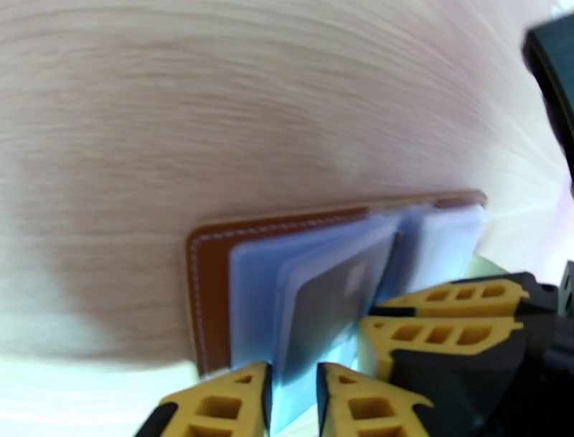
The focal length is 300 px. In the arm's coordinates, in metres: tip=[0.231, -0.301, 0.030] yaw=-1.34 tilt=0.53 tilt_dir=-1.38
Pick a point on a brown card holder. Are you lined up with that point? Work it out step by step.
Brown card holder: at (210, 243)
Going straight down, the gripper lands at: (294, 369)
Error right in the picture ≈ -0.016 m
Error up in the picture ≈ 0.046 m
Picture right, in the arm's axes = (cos(yaw), sin(yaw)) = (cos(-1.34), sin(-1.34)) = (0.229, -0.973)
Picture up, in the arm's axes = (-sin(yaw), cos(yaw)) = (0.973, 0.229)
Move = error right × picture right + error up × picture up = -0.016 × (0.229, -0.973) + 0.046 × (0.973, 0.229) = (0.041, 0.026) m
Goal = tip + move = (0.231, -0.301) + (0.041, 0.026) = (0.272, -0.275) m
Length of the move = √(0.041² + 0.026²) = 0.049 m
Lined up (within 0.02 m)? 0.049 ≥ 0.02, so no
